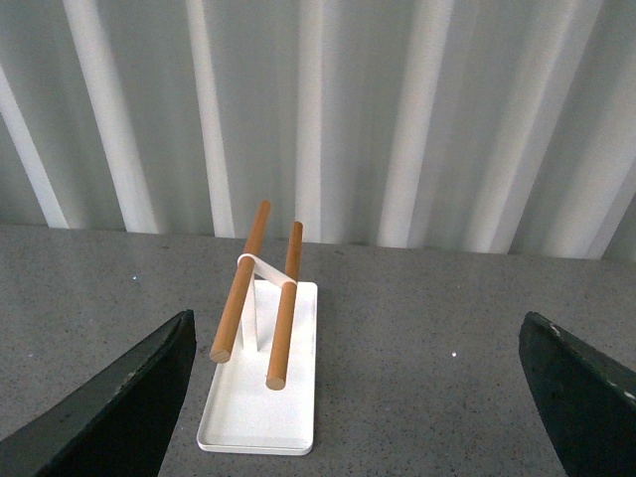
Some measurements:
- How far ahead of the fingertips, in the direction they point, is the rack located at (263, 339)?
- It's 27.7cm.
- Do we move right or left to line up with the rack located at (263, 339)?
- Hmm, left.
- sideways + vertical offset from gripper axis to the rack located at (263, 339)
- You'd move 7.3cm to the left and 26.6cm down.
